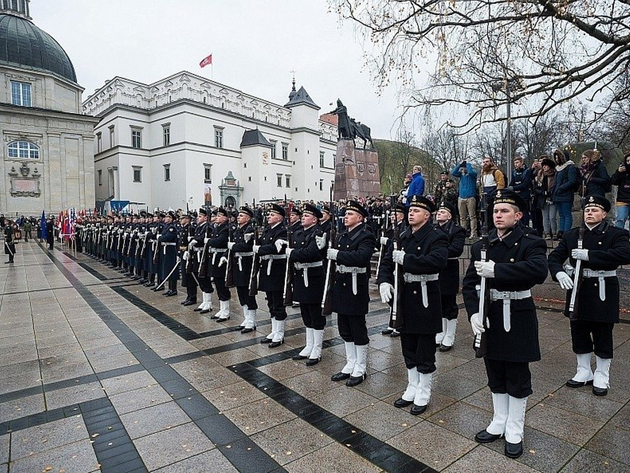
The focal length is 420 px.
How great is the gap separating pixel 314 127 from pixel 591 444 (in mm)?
68852

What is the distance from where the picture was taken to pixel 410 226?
16.4 feet

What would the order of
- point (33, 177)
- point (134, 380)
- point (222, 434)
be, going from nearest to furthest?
point (222, 434)
point (134, 380)
point (33, 177)

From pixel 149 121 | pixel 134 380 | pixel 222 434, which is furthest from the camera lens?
pixel 149 121

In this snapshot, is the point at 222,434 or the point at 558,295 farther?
the point at 558,295

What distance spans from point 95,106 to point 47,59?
11278 mm

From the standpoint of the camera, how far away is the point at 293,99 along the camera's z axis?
69800mm

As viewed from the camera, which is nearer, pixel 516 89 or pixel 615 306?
pixel 615 306

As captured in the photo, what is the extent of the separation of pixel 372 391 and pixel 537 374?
2192 mm

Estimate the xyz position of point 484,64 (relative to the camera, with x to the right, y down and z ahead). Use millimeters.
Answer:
(4236, -4292, 10448)

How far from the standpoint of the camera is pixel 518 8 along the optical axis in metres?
9.13

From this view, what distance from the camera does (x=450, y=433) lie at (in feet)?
13.2

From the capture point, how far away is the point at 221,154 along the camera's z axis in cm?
5544

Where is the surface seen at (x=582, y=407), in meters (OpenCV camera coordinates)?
(2.84, 1.81, 4.41)

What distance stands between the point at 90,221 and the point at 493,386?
25.7 metres

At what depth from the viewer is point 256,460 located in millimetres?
3710

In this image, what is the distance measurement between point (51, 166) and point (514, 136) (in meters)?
47.7

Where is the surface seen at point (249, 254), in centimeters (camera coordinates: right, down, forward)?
(-129, 35, 823)

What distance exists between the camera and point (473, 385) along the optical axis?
16.7ft

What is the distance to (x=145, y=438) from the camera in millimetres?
4130

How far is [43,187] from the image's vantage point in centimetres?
4458

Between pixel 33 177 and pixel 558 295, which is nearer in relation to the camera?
pixel 558 295

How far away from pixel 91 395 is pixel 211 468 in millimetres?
2446
